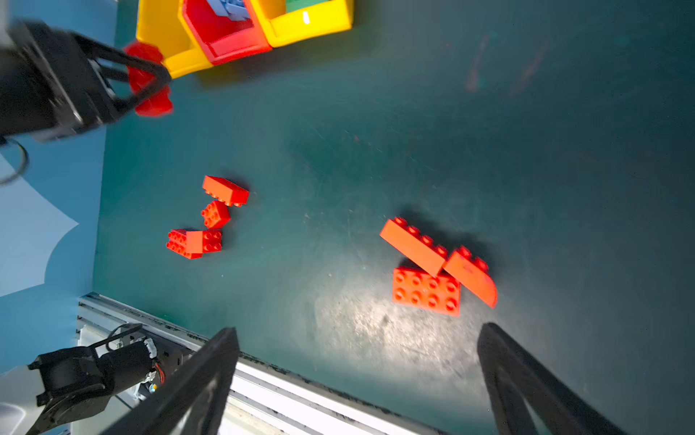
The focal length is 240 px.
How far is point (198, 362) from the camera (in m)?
0.075
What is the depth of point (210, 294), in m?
0.392
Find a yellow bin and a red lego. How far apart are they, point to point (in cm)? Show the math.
Yellow bin: pixel (324, 19), depth ~ 29.1 cm
Red lego: pixel (220, 189), depth ~ 35.2 cm
Gap across the image ~ 24.2 cm
Depth gap = 35.2 - 29.1 = 6.1 cm
Total distance = sqrt(gap across the image**2 + depth gap**2) = sqrt(24.2**2 + 6.1**2) = 25.0 cm
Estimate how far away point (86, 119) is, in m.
0.182
